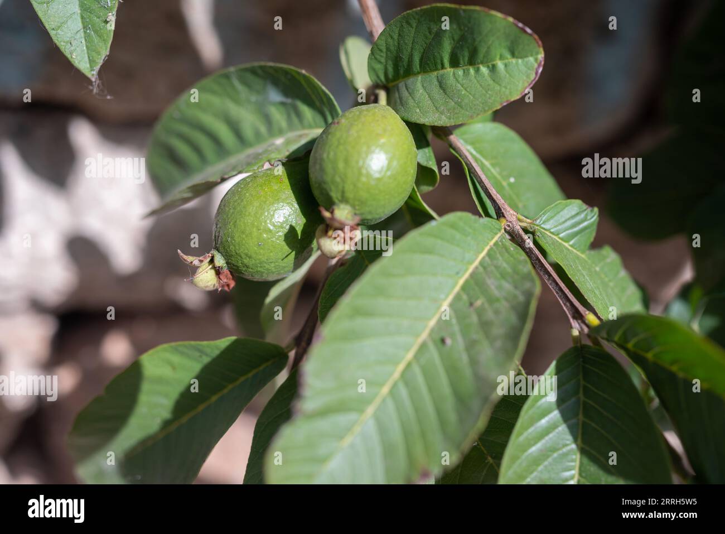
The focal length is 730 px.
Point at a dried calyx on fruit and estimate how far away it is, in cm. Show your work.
Pixel: (209, 271)
Opposite edges: (177, 250), (233, 285)
Size in the image = sqrt((233 - 177)^2 + (285 - 250)^2) = 66 px
Physical size ≈ 2.3 cm
Distance from the camera = focal length * physical size / size in the image = 730 * 2.3 / 66 = 25.4 cm
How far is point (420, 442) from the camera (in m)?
0.200
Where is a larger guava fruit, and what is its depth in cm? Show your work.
Pixel: (261, 227)
Opposite edges: (204, 287), (307, 159)
Size in the image = sqrt((307 - 204)^2 + (287 - 159)^2) = 164 px
Physical size ≈ 5.4 cm
Distance from the camera = focal length * physical size / size in the image = 730 * 5.4 / 164 = 24.0 cm
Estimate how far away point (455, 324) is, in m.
0.207
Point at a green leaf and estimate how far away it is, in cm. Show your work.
Pixel: (410, 358)
Opposite edges: (312, 480), (506, 239)
Size in the image = sqrt((506 - 312)^2 + (480 - 239)^2) = 309 px
Physical size ≈ 8.6 cm
Distance from the camera = focal length * physical size / size in the image = 730 * 8.6 / 309 = 20.3 cm
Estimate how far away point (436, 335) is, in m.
0.205
